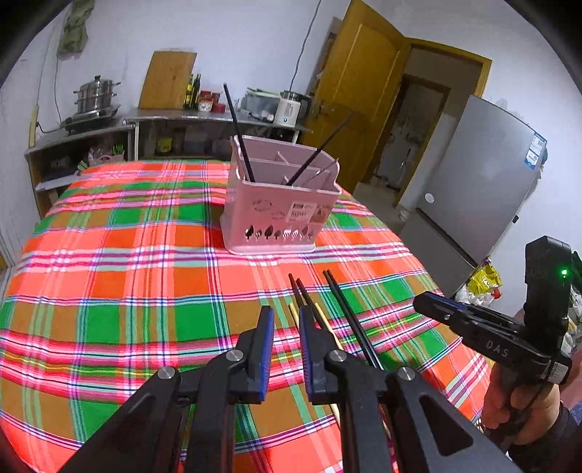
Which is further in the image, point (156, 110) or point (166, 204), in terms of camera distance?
point (156, 110)

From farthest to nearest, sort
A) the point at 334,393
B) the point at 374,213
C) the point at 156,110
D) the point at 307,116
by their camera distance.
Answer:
1. the point at 374,213
2. the point at 307,116
3. the point at 156,110
4. the point at 334,393

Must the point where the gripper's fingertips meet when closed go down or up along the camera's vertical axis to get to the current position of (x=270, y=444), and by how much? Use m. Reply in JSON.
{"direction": "down", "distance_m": 0.129}

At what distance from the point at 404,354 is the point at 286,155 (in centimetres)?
33.6

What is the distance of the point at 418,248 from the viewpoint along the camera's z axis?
110.2 centimetres

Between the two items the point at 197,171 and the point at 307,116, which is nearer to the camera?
the point at 197,171

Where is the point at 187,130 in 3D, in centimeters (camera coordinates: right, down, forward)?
(-69.7, -85.5, 125.2)

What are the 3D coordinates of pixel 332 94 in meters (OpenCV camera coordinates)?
(0.320, -1.166, 1.308)

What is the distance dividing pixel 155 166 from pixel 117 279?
378 millimetres

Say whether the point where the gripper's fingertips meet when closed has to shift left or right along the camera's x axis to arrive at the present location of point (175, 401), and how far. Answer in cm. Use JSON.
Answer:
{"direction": "left", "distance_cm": 3.6}

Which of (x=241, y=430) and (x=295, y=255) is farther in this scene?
(x=295, y=255)

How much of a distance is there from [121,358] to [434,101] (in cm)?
381.9

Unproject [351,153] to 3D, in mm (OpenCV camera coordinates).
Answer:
(564, -907, 1809)

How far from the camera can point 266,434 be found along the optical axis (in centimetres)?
14.8

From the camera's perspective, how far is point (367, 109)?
152.5 centimetres

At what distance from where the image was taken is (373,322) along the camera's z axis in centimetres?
28.0

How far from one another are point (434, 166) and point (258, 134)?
2.28 m

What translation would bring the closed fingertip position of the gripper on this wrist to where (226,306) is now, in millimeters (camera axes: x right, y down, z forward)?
(-70, 24, 108)

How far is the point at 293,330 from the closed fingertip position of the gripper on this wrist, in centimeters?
12.2

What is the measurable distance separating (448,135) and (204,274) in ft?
10.30

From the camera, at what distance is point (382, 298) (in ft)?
1.05

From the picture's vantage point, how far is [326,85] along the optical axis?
124.1 cm

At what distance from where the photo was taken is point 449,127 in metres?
1.94

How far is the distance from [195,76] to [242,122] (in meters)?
0.60

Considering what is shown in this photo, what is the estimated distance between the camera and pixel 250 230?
0.29 meters

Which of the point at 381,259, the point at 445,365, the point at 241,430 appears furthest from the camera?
the point at 381,259

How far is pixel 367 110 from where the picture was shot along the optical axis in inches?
60.55
